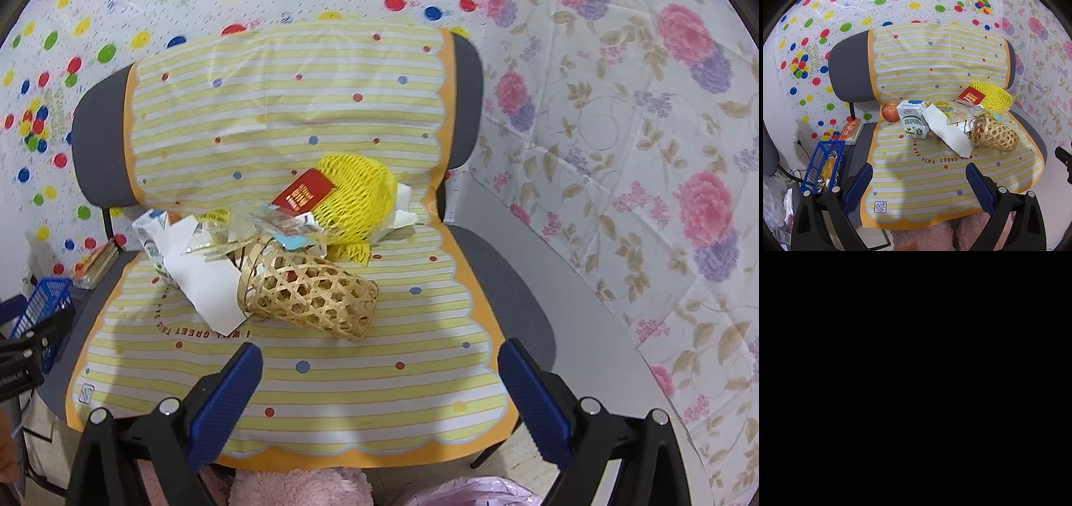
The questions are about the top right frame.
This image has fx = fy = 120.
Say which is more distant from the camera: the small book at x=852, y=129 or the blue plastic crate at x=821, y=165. It's the small book.
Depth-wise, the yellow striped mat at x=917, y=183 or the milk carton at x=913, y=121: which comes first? It looks like the yellow striped mat is nearer.
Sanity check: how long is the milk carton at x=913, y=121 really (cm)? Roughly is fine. I'd put the milk carton at x=913, y=121 at 11 cm.
